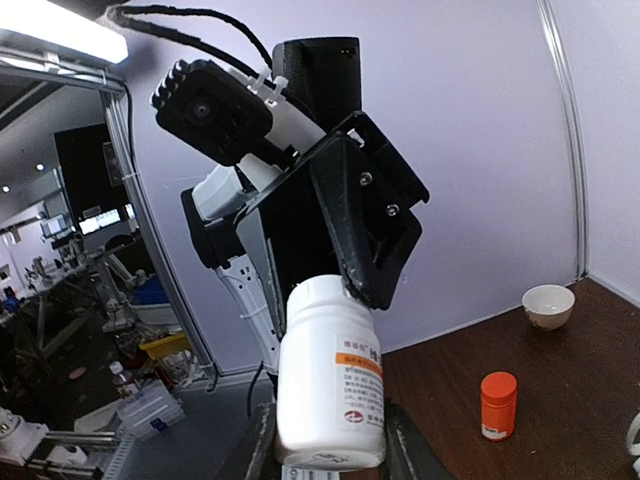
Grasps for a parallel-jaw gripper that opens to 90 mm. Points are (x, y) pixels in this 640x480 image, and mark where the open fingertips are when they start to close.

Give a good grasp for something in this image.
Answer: [[474, 399], [523, 397]]

